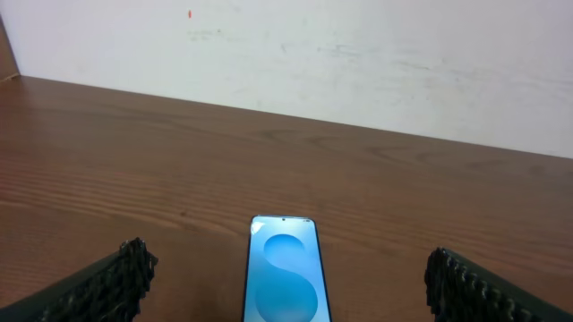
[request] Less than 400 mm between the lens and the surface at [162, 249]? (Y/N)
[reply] Y
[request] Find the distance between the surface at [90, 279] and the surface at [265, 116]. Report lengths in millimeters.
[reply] 541 mm
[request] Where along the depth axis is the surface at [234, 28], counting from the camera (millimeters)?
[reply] 531 mm
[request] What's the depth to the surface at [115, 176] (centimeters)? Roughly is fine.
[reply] 37 cm
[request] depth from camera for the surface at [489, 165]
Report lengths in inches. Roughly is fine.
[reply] 22 in
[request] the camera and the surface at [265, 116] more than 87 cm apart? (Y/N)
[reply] N
